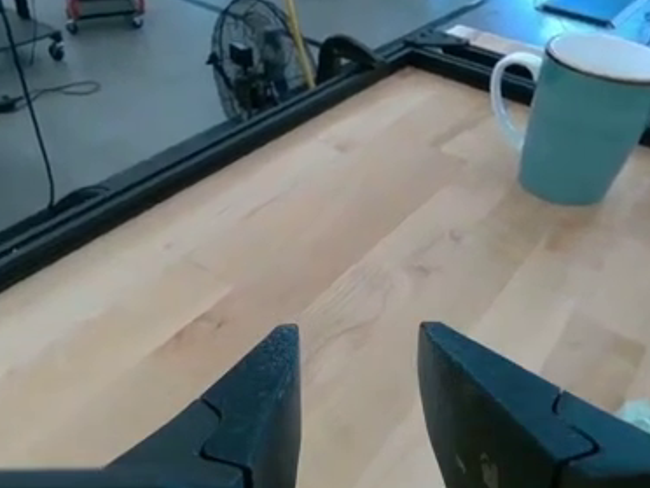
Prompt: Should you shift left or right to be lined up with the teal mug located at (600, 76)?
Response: Right

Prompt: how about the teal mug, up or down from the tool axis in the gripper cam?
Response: Up

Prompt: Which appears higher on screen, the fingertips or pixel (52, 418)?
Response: The fingertips

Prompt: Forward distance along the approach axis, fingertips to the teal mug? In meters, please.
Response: Approx. 0.331 metres

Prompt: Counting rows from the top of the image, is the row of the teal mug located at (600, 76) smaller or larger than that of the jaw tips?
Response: Smaller

